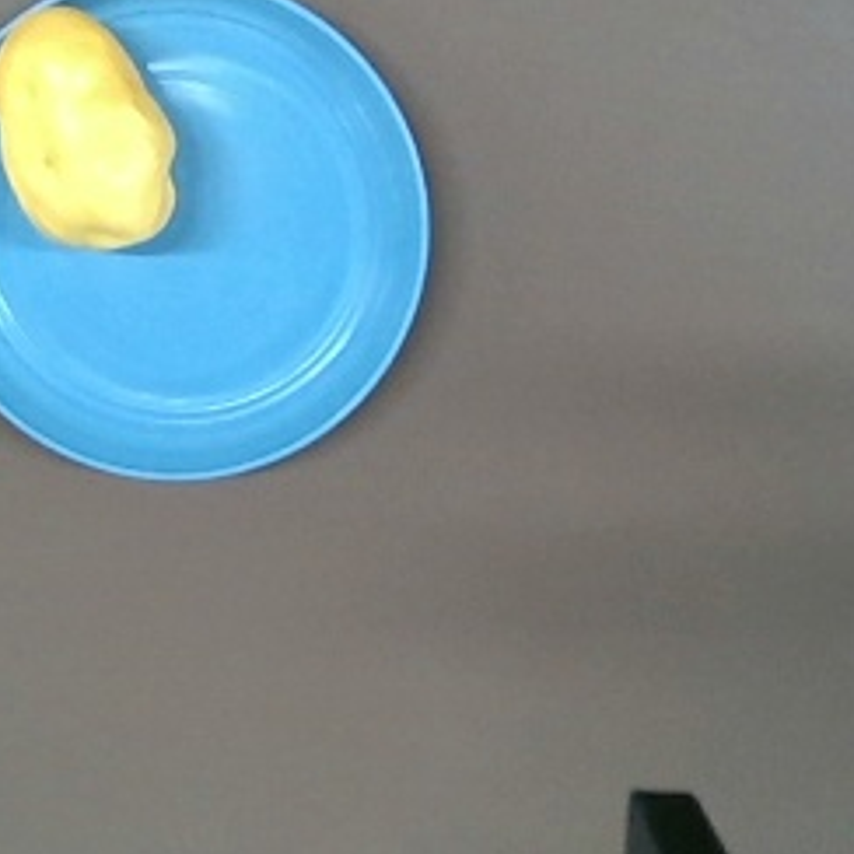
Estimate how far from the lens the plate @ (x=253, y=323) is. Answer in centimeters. That's 54.0 centimeters.
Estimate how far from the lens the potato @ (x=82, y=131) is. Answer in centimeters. That's 48.3 centimeters.
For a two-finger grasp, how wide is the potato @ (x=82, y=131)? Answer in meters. Approximately 0.062 meters.
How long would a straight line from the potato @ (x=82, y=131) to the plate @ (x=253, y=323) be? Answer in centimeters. Estimated: 10.6 centimeters.
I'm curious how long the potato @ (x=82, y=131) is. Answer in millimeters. 91 millimeters or so.
